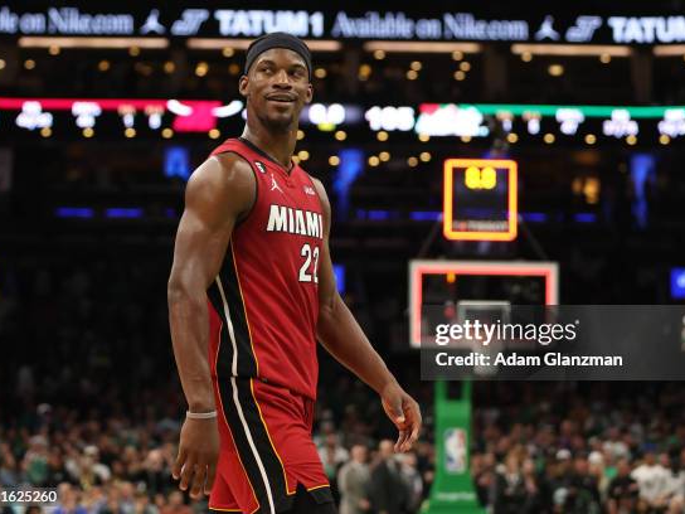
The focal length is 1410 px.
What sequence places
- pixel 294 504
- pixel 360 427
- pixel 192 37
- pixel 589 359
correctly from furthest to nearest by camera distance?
pixel 192 37 → pixel 360 427 → pixel 589 359 → pixel 294 504

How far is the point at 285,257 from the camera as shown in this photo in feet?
16.1

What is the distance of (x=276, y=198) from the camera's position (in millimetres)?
4877

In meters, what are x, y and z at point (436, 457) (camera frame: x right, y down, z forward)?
(1.30, 2.79, 19.52)

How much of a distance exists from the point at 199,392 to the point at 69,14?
83.5 ft

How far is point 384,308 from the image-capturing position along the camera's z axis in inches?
1180

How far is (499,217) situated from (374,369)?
1035cm

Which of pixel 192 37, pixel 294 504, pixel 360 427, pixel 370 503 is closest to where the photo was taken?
pixel 294 504

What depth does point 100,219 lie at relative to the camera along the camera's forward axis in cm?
2997

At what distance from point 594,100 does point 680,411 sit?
6.32 m

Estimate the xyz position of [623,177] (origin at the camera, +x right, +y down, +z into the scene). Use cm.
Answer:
(631, -179, 3146)

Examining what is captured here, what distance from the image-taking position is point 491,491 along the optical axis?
748 inches

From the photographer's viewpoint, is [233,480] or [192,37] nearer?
[233,480]

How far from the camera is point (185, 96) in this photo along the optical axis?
26.4m

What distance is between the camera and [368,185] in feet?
98.7

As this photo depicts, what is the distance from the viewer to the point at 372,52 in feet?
103

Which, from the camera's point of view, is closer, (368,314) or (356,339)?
(356,339)

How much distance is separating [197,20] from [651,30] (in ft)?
31.2

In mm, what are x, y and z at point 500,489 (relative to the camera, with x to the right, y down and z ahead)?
(2119, 3115, 18831)

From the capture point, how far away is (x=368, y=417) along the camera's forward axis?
24.1 meters

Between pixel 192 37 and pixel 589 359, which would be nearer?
pixel 589 359

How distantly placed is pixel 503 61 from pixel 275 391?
28194 mm

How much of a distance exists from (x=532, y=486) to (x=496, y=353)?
10383 millimetres
